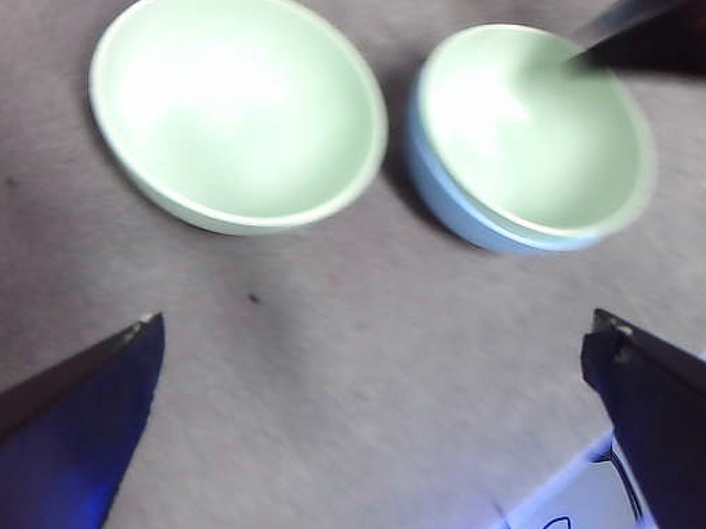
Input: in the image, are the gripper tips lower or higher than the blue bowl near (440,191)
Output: lower
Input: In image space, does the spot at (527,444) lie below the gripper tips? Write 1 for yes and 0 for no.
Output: 1
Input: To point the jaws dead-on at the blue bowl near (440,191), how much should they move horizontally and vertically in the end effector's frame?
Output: 0.035 meters right and 0.041 meters down
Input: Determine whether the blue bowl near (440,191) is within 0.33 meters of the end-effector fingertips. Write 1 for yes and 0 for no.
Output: 1
